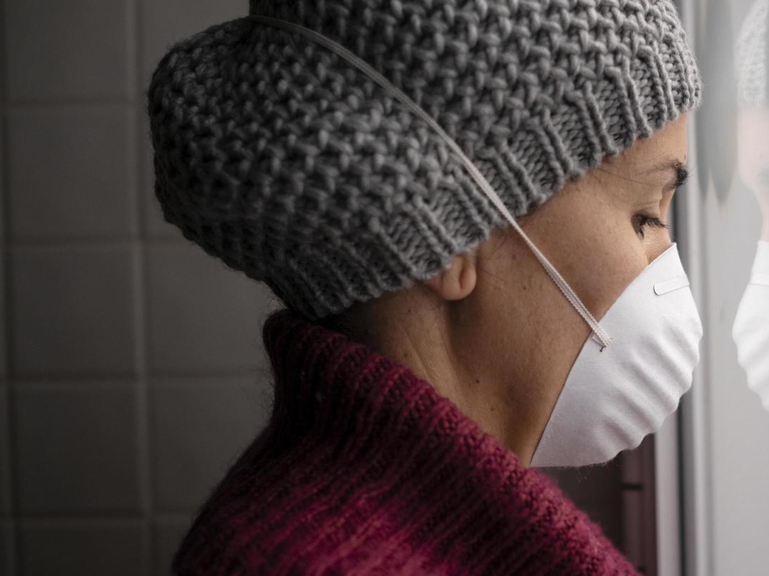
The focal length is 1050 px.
So how far away from us is the mask ear strap at pixel <456, 151> in this picture?
=> About 0.497 m.
